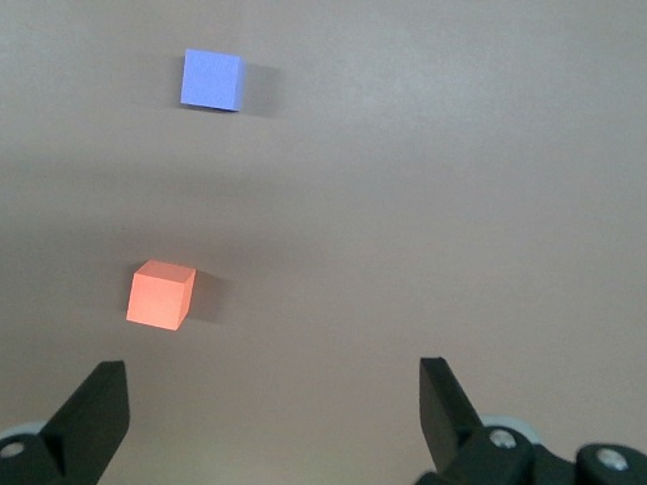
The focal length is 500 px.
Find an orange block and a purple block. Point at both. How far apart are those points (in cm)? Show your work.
Orange block: pixel (161, 293), depth ≈ 59.0 cm
Purple block: pixel (211, 79), depth ≈ 55.4 cm
Gap across the image ≈ 25.6 cm
Depth gap = 59.0 - 55.4 = 3.6 cm
Straight-line distance = √(gap across the image² + depth gap²) = √(25.6² + 3.6²) = 25.9 cm
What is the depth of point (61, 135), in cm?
62.3
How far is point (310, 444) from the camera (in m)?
0.683
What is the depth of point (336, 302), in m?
0.652
